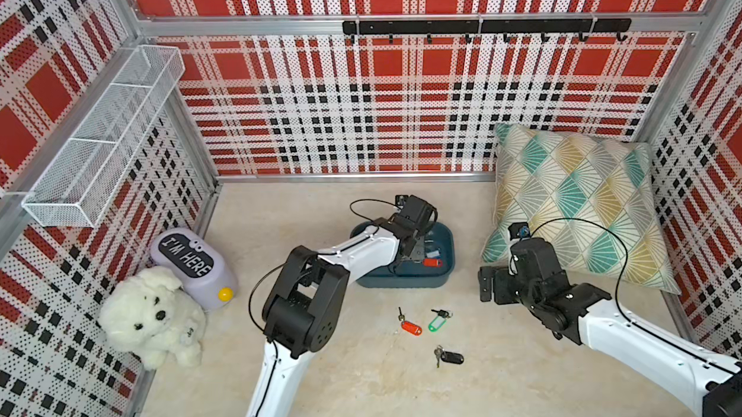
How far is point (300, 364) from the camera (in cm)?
61.6
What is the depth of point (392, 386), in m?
0.871
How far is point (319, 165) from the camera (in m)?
1.277
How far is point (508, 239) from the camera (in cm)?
79.2
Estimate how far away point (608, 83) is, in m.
1.055
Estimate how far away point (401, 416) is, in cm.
83.5
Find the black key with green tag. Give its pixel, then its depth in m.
(437, 322), 0.957 m
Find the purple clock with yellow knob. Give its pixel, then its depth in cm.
(199, 269), 92.2 cm
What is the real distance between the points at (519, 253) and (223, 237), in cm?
78.8
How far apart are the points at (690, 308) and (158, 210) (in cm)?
126.8
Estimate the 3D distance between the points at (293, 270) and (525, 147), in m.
0.704
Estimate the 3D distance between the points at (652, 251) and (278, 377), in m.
0.804
